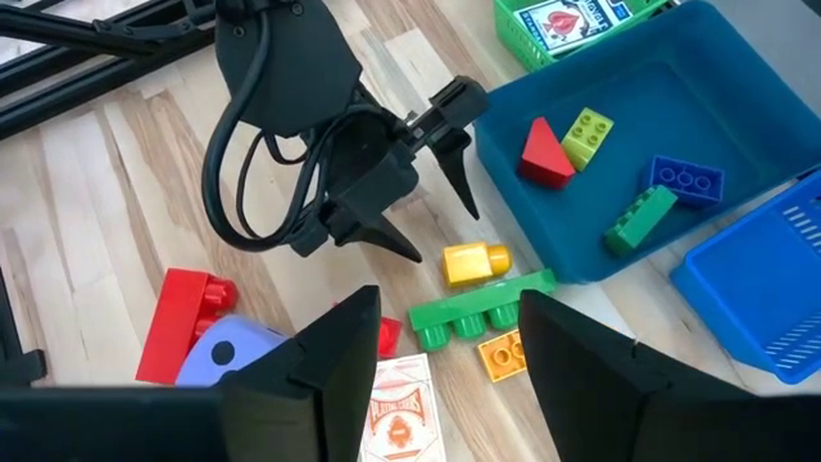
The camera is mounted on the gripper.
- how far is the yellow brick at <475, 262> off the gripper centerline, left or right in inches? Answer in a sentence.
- The lateral offset of the yellow brick at <475, 262> from the gripper fingertips is 2 in to the right.
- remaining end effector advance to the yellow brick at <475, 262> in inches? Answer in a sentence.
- Looking down the gripper's axis, the fingertips are behind the yellow brick at <475, 262> by 9 in.
